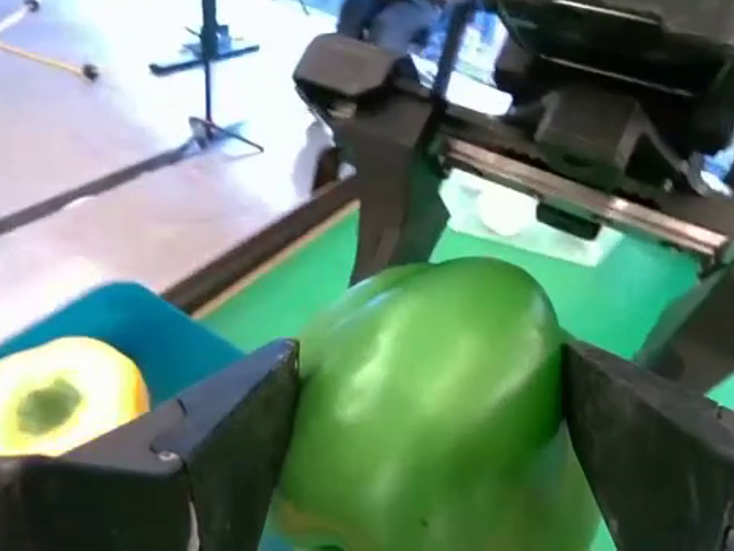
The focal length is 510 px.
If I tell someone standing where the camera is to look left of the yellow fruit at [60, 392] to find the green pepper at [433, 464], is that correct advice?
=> No
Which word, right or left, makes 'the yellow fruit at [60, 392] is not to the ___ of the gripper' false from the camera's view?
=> Left
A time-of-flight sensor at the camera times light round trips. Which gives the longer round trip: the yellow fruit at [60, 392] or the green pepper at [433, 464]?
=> The yellow fruit
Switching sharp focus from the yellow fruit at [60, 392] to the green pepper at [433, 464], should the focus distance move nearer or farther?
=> Nearer
